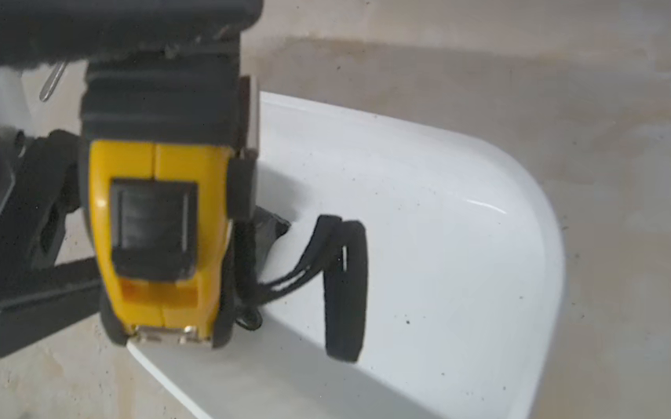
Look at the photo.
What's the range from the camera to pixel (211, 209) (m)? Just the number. 0.094
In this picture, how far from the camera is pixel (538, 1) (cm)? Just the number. 28.7
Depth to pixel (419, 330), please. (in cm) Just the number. 29.7
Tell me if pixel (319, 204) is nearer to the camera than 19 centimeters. No
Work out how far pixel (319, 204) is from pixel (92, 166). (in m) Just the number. 0.251
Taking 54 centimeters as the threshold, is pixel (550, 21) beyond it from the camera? No
